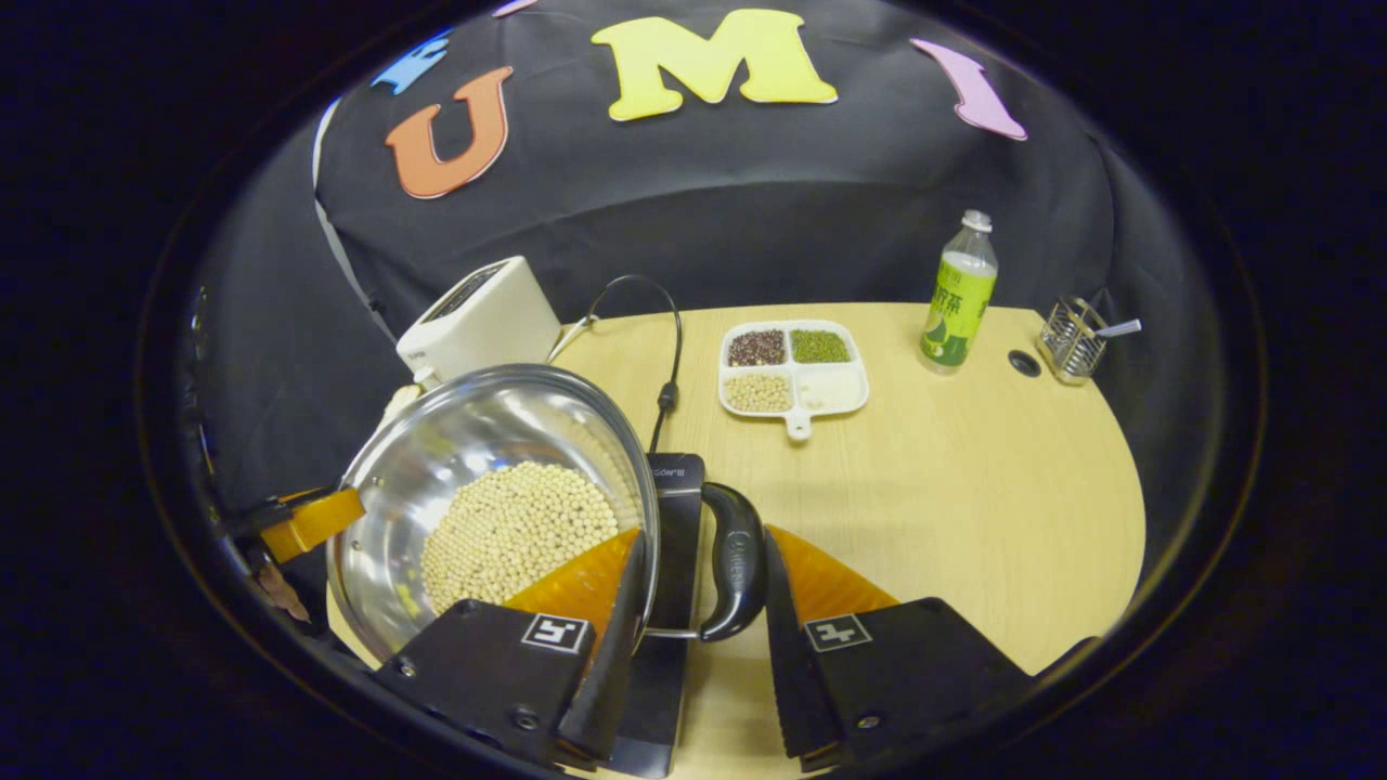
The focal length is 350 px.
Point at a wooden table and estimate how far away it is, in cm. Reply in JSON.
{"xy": [975, 488], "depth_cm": 23.6}
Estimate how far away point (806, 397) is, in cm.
34.3
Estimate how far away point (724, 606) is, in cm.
9.9
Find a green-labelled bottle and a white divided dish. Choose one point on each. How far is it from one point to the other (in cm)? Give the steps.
Green-labelled bottle: pixel (958, 293), depth ≈ 26.1 cm
White divided dish: pixel (794, 374), depth ≈ 36.1 cm
Difference in the image plane ≈ 18.4 cm
Depth difference = 36.1 - 26.1 = 10.0 cm
Straight-line distance = √(difference in the image plane² + depth difference²) = √(18.4² + 10.0²) = 20.9 cm
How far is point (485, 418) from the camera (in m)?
0.218
